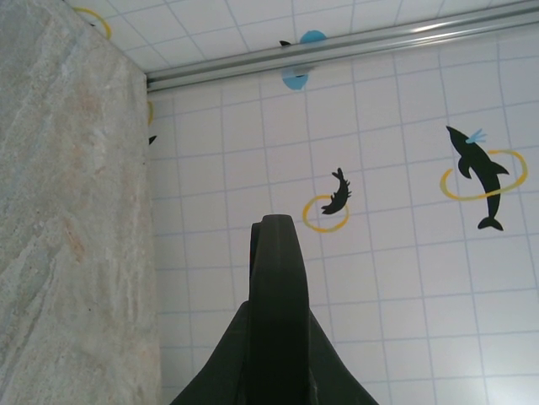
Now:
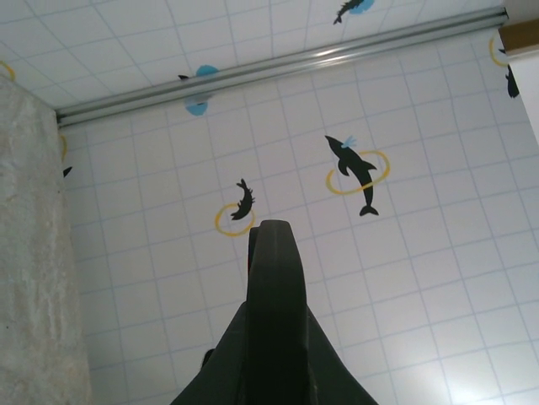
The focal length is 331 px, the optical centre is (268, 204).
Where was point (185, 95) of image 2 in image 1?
[284, 65]
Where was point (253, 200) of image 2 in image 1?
[349, 194]
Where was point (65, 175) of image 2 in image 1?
[149, 144]
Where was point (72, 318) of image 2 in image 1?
[147, 299]
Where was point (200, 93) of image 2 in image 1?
[300, 63]
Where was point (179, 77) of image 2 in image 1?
[281, 43]
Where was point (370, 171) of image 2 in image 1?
[499, 176]
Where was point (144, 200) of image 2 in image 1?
[227, 180]
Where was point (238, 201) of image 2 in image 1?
[332, 193]
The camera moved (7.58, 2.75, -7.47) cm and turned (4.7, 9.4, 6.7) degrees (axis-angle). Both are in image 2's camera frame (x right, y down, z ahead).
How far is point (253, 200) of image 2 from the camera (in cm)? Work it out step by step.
In image 1: (349, 194)
Lens distortion: small
Without the rotation = (349, 194) rotated by (-4.7, -9.4, -6.7) degrees = (293, 215)
Parallax in x = 293 - 253 = 40 px
Pixels from centre = 293 - 268 = 25 px
Depth = (focal length * move right - pixels from centre * move ahead) / parallax = (331 * 7.58 - 25 * (-7.47)) / 40 = (2508.98 - (-186.75)) / 40 = 2695.73 / 40 = 67.4 cm
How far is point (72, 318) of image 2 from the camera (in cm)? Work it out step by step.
In image 1: (147, 299)
Lens distortion: small
Without the rotation = (147, 299) rotated by (-4.7, -9.4, -6.7) degrees = (91, 356)
Parallax in y = 356 - 318 = 38 px
Pixels from centre = 356 - 204 = 152 px
Depth = (focal length * move down - pixels from centre * move ahead) / parallax = (331 * 2.75 - 152 * (-7.47)) / 38 = (910.25 - (-1135.44)) / 38 = 2045.69 / 38 = 53.8 cm
